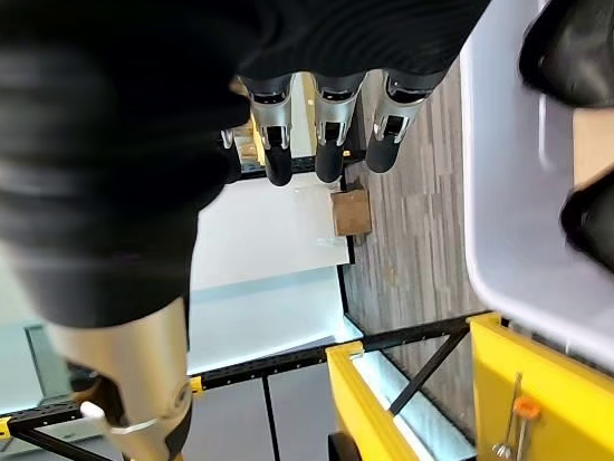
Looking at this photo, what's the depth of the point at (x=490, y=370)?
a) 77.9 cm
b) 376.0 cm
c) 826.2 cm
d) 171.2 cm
a
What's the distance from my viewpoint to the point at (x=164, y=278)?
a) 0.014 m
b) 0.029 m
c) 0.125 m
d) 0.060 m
d
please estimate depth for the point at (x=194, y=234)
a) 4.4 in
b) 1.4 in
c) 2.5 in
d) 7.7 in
c
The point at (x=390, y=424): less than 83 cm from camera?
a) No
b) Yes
b
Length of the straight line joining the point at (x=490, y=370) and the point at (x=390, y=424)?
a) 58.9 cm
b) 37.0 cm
b
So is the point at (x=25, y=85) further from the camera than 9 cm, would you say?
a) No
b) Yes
a
